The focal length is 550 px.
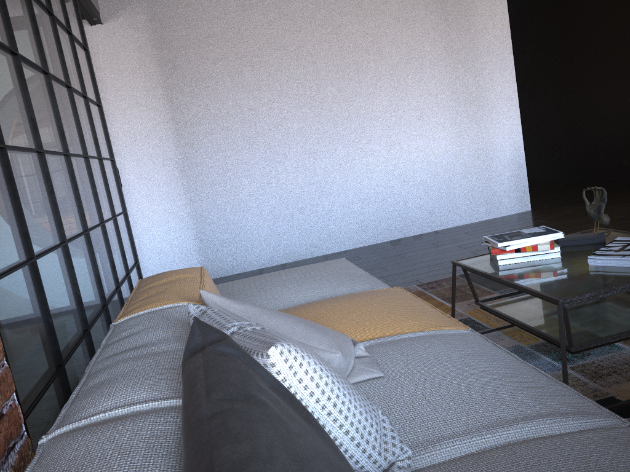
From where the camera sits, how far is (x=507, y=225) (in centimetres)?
511

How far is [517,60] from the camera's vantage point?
7.91 m

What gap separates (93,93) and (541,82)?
6.07m

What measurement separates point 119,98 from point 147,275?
62.2 inches

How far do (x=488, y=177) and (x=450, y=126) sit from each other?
0.66 m

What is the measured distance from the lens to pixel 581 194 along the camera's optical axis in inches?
239

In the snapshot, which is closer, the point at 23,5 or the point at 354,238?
the point at 23,5

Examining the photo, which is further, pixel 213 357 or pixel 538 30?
pixel 538 30

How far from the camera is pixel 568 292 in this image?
1766 mm

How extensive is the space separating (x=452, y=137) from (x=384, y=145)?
28.0 inches

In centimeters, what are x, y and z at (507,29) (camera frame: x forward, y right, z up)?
(537, 190, 207)

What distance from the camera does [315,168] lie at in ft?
17.0

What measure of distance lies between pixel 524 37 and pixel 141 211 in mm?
5853

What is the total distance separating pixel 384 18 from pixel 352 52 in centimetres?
45

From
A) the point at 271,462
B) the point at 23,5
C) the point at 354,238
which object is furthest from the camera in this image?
the point at 354,238

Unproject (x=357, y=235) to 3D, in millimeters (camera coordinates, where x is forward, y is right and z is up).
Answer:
(5331, 418, 44)

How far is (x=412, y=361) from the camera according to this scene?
1.42 m

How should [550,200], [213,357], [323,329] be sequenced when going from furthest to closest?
1. [550,200]
2. [323,329]
3. [213,357]

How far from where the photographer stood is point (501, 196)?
558cm

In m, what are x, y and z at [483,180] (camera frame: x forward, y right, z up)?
(5.52, 1.70, 0.59)

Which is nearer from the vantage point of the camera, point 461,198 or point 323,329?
point 323,329

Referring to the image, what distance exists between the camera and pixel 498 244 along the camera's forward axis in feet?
7.25

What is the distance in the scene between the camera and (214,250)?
507cm
